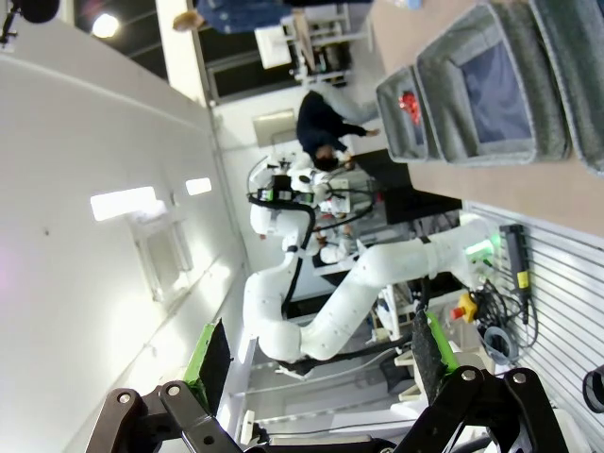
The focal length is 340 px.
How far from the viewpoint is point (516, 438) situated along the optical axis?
0.075 m

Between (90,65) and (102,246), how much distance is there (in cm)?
157.1

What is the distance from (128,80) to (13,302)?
2729 millimetres

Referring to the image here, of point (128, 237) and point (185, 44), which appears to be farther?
point (185, 44)

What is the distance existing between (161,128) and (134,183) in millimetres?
1277

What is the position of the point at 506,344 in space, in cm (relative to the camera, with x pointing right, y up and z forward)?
(59.6, -31.9, 84.6)

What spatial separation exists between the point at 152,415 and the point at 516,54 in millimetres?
467

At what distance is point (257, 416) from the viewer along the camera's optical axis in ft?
11.631

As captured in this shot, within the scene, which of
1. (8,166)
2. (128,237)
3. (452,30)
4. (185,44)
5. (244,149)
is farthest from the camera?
(244,149)

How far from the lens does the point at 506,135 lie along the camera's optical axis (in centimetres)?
48.8

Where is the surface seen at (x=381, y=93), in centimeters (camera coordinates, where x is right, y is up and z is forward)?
(23.2, 40.4, 91.9)

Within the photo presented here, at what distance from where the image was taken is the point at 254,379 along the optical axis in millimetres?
4410

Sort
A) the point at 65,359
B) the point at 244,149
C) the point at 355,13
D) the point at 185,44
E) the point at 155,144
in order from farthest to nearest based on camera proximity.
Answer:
the point at 244,149
the point at 185,44
the point at 355,13
the point at 155,144
the point at 65,359

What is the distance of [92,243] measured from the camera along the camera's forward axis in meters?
2.105

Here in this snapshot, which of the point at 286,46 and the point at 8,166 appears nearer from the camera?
the point at 8,166

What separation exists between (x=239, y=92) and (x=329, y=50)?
2053 mm

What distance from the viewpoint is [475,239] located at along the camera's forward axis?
0.890 m

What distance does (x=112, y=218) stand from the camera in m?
2.455

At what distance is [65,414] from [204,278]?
2831mm

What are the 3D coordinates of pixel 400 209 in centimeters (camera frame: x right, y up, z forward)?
(60.9, 15.2, 205.2)

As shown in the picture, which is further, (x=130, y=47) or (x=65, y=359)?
(x=130, y=47)

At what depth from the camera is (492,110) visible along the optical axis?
1.667 ft

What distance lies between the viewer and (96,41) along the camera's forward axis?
95.26 inches
